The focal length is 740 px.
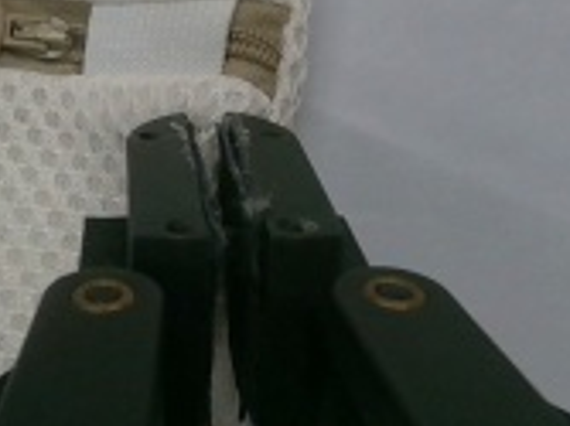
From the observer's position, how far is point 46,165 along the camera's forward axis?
10.7 cm

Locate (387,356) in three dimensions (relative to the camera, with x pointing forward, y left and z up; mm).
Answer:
(64, -8, -12)

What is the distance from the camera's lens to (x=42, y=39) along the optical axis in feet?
0.370

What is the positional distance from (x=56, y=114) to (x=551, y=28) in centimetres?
8.0

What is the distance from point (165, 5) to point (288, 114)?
26mm

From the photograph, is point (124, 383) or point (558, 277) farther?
point (558, 277)

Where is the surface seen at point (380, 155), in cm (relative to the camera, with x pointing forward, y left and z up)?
(11.9, -1.4, 0.9)

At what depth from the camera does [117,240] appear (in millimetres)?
83

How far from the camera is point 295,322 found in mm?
74

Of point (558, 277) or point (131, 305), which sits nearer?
point (131, 305)

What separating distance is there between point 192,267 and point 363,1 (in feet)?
0.233

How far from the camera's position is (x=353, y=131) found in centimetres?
12.0

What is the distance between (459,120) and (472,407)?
0.069m

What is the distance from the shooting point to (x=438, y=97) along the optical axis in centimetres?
12.2

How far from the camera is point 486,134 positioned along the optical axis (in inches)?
4.71

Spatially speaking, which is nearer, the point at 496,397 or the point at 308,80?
the point at 496,397

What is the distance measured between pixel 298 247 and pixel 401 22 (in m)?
0.066

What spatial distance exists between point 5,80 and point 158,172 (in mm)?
43

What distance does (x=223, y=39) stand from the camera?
0.111m

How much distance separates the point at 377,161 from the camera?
0.390 feet

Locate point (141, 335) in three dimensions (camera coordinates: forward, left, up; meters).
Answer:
(0.061, 0.012, -0.010)
